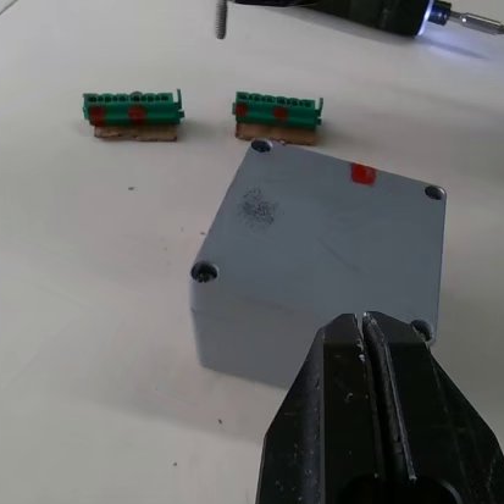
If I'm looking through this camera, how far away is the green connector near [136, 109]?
About 24.6 cm.
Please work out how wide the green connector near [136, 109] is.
About 1.6 cm.
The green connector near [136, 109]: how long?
About 4.8 cm.
